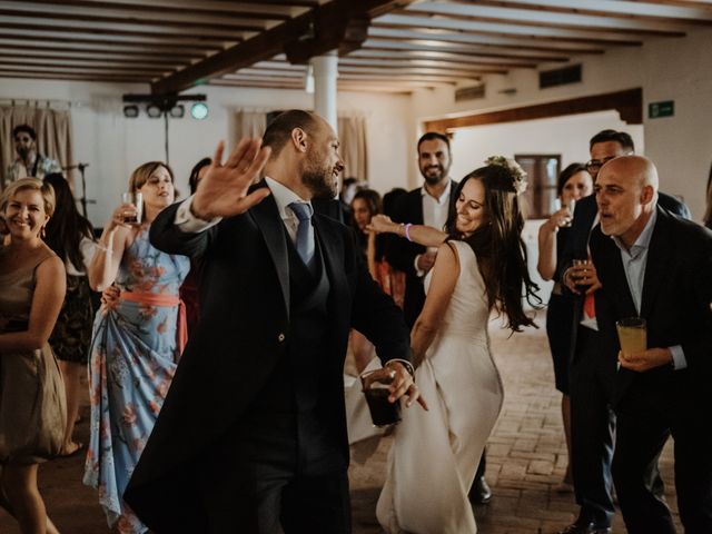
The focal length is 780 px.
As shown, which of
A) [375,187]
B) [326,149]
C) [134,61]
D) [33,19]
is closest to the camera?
[326,149]

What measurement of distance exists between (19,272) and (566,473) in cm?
286

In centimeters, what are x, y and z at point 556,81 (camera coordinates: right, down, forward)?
(274, -253, 1062)

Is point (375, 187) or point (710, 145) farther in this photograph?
point (375, 187)

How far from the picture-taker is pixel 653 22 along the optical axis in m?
8.05

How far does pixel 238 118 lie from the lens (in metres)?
13.0

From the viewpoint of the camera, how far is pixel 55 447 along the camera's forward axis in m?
2.84

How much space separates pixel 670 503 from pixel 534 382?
2.81m

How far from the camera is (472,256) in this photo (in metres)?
3.08

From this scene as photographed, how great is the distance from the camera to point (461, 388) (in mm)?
3100

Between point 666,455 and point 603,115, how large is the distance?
10863 mm

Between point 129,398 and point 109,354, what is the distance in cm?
22

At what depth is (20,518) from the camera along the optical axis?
283 cm

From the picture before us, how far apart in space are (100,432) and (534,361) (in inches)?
197

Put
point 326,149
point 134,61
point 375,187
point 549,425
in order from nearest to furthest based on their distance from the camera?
1. point 326,149
2. point 549,425
3. point 134,61
4. point 375,187

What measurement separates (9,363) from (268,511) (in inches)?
55.8

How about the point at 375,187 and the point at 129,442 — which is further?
the point at 375,187

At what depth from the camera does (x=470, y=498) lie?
12.7ft

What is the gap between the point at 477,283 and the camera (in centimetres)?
310

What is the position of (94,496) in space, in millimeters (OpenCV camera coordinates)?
(-1369, 1201, 4066)

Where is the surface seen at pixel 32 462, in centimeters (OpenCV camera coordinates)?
(-117, 71, 282)

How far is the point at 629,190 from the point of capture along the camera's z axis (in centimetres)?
267

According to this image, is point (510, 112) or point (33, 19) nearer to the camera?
point (33, 19)
